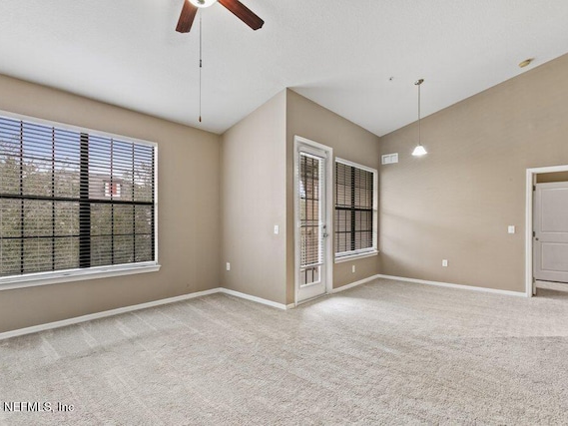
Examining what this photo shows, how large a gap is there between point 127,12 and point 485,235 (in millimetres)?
5855

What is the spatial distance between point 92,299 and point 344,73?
170 inches

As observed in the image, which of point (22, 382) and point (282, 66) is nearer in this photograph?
point (22, 382)

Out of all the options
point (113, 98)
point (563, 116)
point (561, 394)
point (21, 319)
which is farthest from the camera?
point (563, 116)

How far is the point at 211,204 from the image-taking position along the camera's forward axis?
4986 millimetres

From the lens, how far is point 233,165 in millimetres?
4888

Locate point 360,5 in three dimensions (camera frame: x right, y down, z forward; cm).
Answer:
(73, -197, 284)

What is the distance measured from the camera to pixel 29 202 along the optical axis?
3.24m

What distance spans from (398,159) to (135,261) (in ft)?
16.9

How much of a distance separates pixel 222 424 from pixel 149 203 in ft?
10.3

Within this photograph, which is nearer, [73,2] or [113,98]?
[73,2]

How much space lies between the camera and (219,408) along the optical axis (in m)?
2.01

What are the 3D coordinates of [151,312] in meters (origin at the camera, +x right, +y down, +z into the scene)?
(-1.76, 1.32, 3.95)

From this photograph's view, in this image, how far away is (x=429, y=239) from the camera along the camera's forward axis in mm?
5719

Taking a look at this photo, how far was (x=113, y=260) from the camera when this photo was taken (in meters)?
3.90

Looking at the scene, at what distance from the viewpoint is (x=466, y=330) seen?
339cm

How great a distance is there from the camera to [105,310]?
377 cm

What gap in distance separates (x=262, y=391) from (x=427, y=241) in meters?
4.65

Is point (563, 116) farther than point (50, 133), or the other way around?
point (563, 116)

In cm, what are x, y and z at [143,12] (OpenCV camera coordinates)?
(-122, -174, 259)

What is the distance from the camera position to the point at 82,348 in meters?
2.87

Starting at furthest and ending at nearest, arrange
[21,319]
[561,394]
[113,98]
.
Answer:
[113,98] → [21,319] → [561,394]

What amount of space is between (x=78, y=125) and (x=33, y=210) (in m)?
1.11
